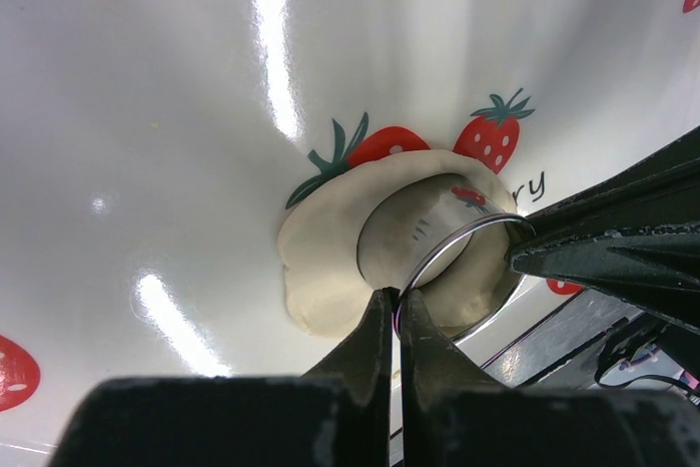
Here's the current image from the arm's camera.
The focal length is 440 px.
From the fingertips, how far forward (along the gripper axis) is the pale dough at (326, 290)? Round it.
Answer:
0.01 m
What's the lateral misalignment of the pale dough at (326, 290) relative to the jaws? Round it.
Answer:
Left: 0.03 m
